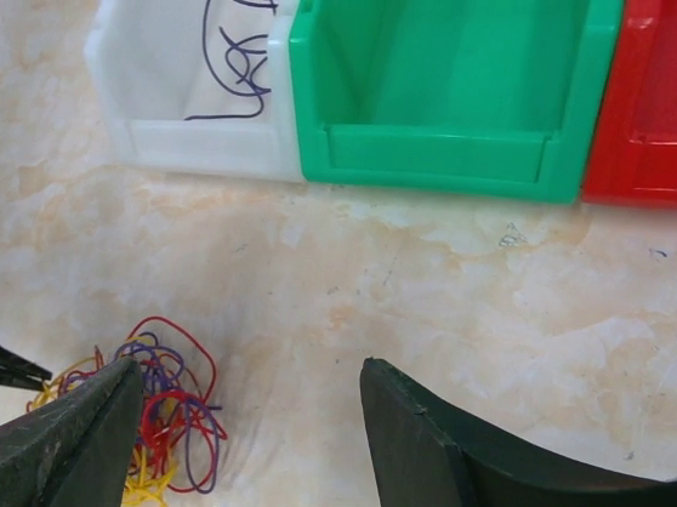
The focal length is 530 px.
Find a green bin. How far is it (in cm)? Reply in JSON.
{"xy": [447, 87], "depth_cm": 27.2}
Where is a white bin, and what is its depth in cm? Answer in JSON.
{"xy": [154, 63], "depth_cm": 31.2}
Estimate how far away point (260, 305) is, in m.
0.286
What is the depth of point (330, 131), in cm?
24.0
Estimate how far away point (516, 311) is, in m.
0.234
